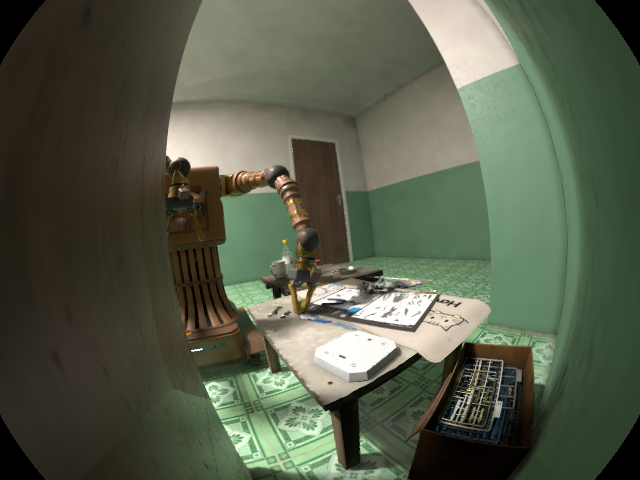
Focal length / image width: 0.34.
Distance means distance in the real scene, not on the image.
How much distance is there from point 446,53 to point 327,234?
2804mm

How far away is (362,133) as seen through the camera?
11.784 feet

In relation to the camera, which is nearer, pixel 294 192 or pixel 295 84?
pixel 294 192

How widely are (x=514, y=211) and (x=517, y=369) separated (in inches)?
25.05

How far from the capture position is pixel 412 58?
1930mm

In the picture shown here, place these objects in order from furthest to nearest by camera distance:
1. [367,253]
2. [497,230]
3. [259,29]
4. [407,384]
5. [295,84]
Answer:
[367,253], [295,84], [259,29], [497,230], [407,384]

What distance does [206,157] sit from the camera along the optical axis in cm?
246.6

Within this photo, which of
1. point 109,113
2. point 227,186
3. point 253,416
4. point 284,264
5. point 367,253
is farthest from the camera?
point 367,253

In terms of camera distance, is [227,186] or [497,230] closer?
[497,230]

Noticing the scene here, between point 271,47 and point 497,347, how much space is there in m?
2.864

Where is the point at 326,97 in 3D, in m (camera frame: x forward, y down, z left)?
(2.902, -2.198, -0.100)

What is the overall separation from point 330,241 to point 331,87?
2.326 m

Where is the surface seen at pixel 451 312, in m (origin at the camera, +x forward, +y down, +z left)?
(0.462, 0.182, -0.329)

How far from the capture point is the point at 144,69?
0.113 m

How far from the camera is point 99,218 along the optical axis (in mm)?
80

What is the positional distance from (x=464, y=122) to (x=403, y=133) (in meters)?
1.005

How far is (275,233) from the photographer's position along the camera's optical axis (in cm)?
291.7

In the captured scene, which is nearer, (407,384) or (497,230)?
(407,384)

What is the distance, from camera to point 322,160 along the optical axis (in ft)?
10.849

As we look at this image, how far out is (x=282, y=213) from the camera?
2.971 metres

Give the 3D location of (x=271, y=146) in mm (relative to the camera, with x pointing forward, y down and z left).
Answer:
(2902, -1338, 694)

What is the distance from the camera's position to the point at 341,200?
3.454 meters

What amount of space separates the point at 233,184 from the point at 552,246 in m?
1.370
